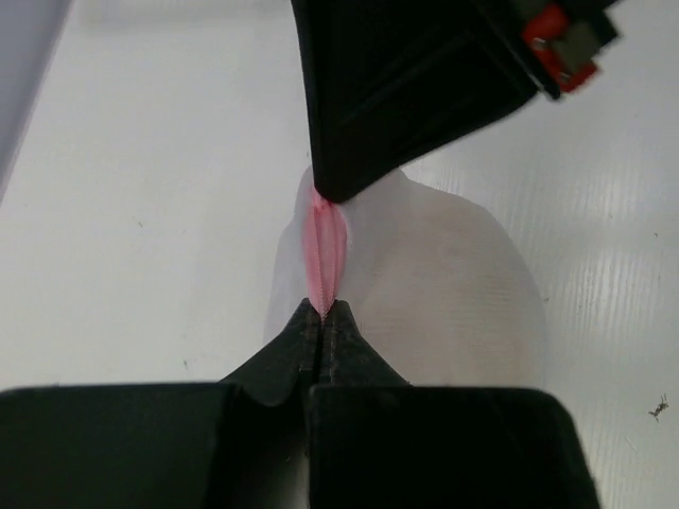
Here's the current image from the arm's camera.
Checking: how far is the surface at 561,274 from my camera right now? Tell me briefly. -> The surface at 561,274 lies at roughly 290 mm from the camera.
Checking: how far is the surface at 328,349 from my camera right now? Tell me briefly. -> The surface at 328,349 lies at roughly 96 mm from the camera.
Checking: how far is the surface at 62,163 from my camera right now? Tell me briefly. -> The surface at 62,163 lies at roughly 440 mm from the camera.
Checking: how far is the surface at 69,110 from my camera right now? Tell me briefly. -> The surface at 69,110 lies at roughly 455 mm from the camera.
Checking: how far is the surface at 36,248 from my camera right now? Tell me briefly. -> The surface at 36,248 lies at roughly 422 mm from the camera.
